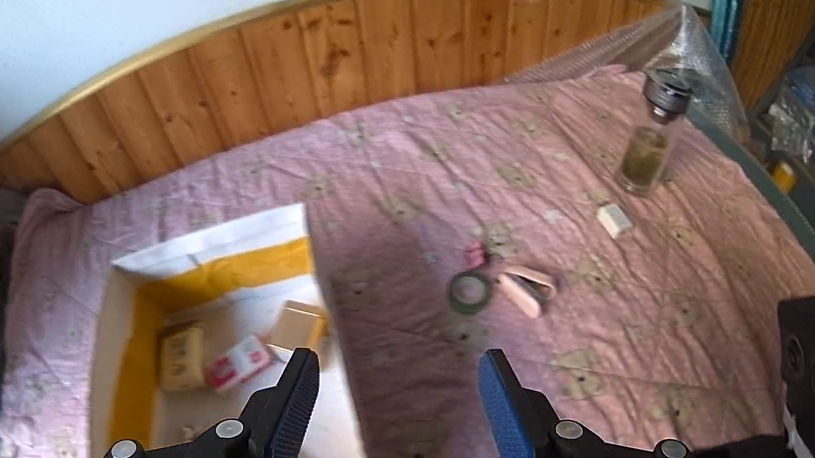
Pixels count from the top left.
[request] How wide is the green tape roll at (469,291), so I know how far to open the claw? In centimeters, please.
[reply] 4.7 centimeters.
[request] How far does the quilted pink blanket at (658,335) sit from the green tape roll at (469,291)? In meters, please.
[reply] 0.229 meters.
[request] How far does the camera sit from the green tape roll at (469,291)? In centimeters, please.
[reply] 39.4 centimeters.
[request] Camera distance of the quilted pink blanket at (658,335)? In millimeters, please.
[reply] 339 millimeters.
